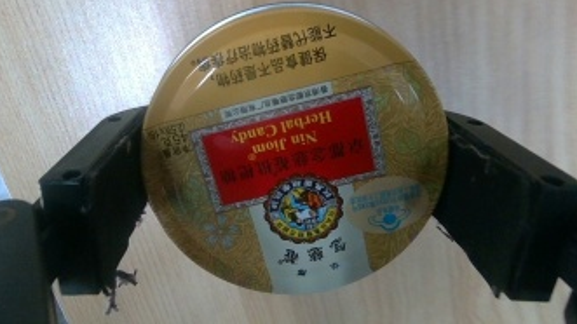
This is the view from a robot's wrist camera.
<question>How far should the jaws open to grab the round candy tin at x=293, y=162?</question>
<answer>Something like 67 millimeters.</answer>
